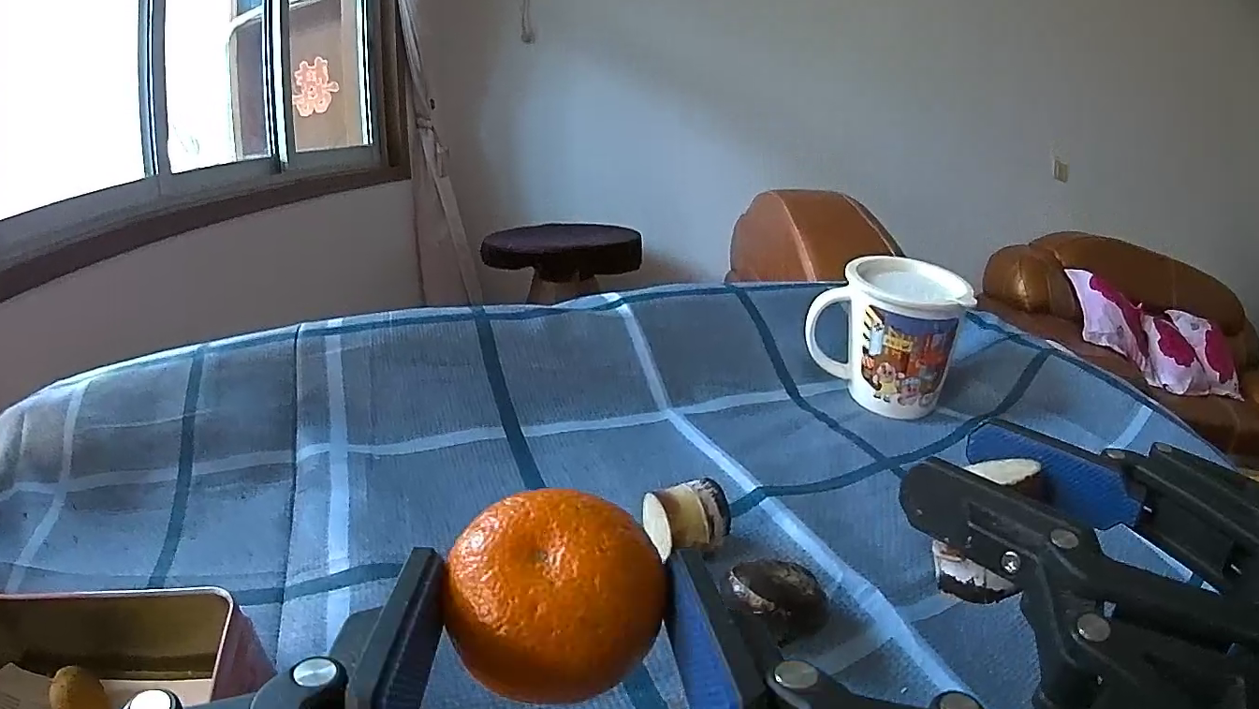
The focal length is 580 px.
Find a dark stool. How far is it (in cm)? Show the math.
Pixel: (567, 256)
Edges: (484, 263), (640, 263)
Span in pixels = 640 - 484 = 156 px
True span ≈ 57.7 cm
Distance = focal length × true span / span in pixels = 580 × 57.7 / 156 = 214.5 cm
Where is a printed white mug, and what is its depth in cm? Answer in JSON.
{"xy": [910, 306], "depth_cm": 31.4}
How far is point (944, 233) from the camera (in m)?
2.036
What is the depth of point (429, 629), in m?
0.100
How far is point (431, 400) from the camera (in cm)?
35.3
